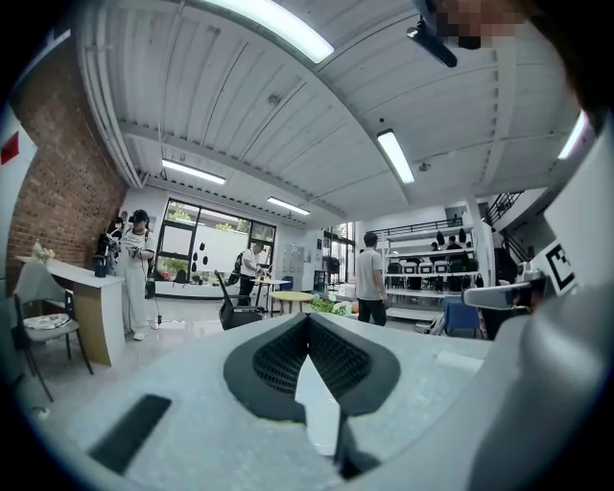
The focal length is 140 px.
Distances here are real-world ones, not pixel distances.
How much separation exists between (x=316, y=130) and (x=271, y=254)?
403.9cm

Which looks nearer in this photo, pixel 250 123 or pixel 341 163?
pixel 250 123

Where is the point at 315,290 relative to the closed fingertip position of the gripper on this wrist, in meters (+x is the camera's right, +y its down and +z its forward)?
(0.308, 1.745, 5.069)

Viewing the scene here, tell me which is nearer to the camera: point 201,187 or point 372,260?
point 372,260

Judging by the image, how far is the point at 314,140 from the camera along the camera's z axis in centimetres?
188.5

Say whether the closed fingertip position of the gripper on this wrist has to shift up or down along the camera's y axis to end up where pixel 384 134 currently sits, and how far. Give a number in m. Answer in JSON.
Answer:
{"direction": "up", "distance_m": 1.244}

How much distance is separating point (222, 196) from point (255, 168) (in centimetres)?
180.5

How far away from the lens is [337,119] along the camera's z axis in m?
1.496

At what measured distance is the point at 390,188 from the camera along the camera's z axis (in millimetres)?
2839

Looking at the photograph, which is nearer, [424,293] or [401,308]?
[424,293]

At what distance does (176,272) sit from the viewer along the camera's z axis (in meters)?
2.933

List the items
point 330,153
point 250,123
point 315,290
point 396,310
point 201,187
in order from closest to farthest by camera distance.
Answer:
point 250,123 → point 330,153 → point 396,310 → point 201,187 → point 315,290

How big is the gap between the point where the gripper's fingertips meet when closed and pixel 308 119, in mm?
2165

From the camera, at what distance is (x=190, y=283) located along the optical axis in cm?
316.7

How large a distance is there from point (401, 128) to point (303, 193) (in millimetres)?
2369

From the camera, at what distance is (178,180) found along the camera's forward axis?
9.045ft

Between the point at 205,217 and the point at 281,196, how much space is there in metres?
2.285

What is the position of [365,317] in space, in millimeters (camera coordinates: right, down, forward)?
(765, 1003, 1692)

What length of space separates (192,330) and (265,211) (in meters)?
3.763

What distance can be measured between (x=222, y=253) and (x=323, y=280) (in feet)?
12.157

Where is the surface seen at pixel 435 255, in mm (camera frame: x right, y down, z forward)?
(2668, 293, 2422)

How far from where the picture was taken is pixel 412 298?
11.008 ft

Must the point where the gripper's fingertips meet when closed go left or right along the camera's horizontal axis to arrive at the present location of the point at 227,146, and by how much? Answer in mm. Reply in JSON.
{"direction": "left", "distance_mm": 1295}

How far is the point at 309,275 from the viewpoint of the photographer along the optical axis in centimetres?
514.8

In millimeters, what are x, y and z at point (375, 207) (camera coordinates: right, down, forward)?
(1959, -965, 3831)

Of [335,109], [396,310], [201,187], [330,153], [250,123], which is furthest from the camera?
[201,187]

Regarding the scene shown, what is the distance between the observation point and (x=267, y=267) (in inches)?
188.19
